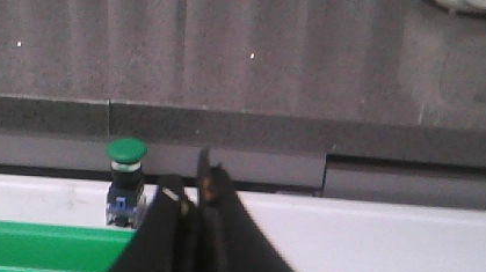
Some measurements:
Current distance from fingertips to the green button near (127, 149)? About 42.2 centimetres
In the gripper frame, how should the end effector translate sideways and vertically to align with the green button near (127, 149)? Left: 5.9 centimetres, down: 19.3 centimetres
